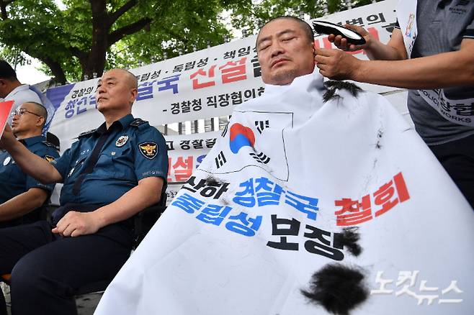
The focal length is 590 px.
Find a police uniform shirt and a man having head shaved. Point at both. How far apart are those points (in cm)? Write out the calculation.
Police uniform shirt: pixel (112, 162), depth ≈ 235.0 cm
Man having head shaved: pixel (285, 50), depth ≈ 230.0 cm
Gap in the image plane ≈ 80.8 cm
Depth gap = 235.0 − 230.0 = 5.0 cm
Distance = √(gap in the image plane² + depth gap²) = √(80.8² + 5.0²) = 81.0 cm
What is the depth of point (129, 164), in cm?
235.0
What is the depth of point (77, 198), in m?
2.306
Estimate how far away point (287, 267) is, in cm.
162.6
